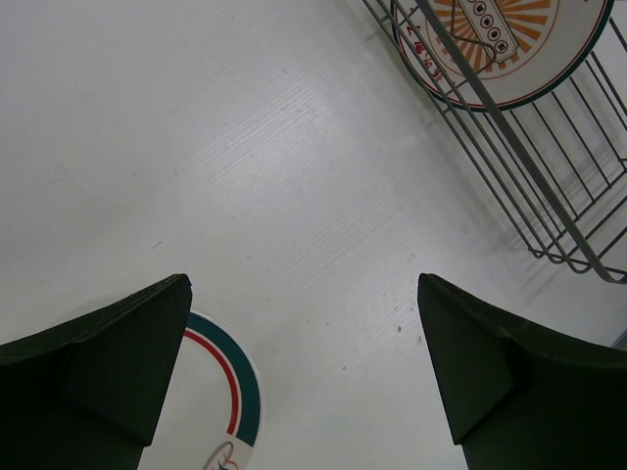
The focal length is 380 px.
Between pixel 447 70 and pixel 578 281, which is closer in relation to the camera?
pixel 447 70

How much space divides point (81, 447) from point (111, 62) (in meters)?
0.35

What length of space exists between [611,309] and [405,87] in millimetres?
374

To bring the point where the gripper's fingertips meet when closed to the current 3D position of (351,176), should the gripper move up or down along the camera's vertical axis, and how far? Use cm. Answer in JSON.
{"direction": "up", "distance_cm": 8.0}

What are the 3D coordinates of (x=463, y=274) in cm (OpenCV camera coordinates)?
(16.1, 3.7, 41.8)

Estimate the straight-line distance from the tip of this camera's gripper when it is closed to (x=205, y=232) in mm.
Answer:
226

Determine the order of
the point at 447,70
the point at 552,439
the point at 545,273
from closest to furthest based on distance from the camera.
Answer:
the point at 552,439 < the point at 447,70 < the point at 545,273

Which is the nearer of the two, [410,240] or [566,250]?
[410,240]

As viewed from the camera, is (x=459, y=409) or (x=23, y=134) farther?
(x=23, y=134)

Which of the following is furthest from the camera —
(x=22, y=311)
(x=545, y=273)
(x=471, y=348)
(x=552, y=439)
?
(x=545, y=273)

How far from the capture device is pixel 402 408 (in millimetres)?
401

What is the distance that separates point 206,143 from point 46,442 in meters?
0.31

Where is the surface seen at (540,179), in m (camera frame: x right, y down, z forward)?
(0.189, -0.051, 0.320)

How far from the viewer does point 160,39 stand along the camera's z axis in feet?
1.12

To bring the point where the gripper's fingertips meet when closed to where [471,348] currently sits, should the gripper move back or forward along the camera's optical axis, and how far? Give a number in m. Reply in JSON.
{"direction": "back", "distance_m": 0.050}

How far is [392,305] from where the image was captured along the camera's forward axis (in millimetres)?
397

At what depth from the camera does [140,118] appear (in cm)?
33.9

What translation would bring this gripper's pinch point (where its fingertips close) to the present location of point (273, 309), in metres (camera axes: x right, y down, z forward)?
(-0.035, 0.050, 0.218)

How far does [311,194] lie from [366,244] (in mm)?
76

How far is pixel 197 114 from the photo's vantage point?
0.35 meters

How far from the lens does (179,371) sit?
0.34 meters

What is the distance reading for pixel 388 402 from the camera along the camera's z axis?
1.303ft

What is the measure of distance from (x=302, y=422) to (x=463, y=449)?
300mm

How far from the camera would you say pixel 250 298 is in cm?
36.2

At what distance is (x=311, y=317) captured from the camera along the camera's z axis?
37.7 centimetres

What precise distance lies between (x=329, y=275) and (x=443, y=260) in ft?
0.42

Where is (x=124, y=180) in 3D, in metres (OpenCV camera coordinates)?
(-0.169, -0.053, 0.336)
